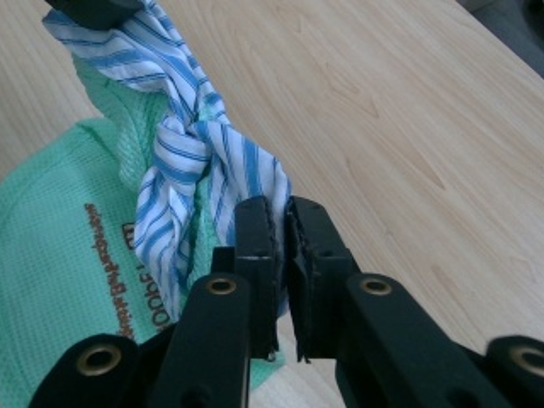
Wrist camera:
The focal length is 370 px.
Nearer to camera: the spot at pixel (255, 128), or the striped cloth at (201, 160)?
The striped cloth at (201, 160)

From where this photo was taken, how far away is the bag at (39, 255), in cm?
18.3 centimetres

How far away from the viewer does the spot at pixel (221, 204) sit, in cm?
9.9 centimetres

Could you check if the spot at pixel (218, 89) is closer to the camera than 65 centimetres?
Yes

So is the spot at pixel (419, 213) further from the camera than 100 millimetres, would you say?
Yes

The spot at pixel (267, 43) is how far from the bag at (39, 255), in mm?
224 millimetres

